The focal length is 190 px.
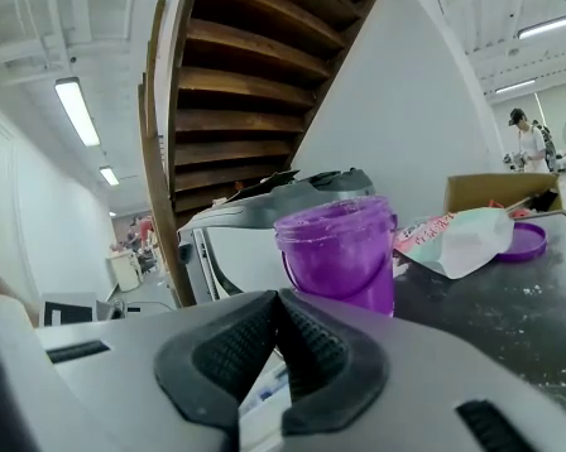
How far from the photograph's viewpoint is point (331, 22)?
937 mm

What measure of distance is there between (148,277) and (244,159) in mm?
4644

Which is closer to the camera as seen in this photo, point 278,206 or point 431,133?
point 278,206

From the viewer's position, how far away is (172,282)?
147.2 cm

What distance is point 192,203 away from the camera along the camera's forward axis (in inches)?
64.80

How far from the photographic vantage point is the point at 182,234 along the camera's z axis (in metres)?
0.83

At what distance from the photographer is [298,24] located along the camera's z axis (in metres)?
0.81

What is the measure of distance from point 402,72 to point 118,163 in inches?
183.23

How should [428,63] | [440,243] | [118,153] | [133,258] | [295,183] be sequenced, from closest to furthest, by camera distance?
[440,243], [295,183], [428,63], [118,153], [133,258]

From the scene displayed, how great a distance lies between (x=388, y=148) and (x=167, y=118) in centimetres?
154.1

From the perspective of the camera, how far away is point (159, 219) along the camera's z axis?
54.30 inches

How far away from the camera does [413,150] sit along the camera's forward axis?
1.14 meters

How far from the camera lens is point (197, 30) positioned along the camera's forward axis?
618mm

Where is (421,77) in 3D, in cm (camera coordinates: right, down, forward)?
(96.8, -98.2, 89.2)

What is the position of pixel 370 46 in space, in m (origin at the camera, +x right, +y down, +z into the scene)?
(0.688, -1.349, 0.991)

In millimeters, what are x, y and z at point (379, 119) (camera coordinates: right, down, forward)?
(746, -793, 1214)

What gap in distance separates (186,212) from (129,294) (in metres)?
3.44

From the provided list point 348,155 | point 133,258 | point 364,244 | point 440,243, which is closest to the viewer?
point 364,244

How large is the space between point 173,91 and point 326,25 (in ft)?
4.02

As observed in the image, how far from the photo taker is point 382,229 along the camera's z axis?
0.21 meters

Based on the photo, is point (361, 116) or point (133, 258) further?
point (133, 258)

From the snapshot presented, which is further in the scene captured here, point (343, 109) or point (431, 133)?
point (343, 109)

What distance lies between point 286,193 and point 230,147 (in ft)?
3.65
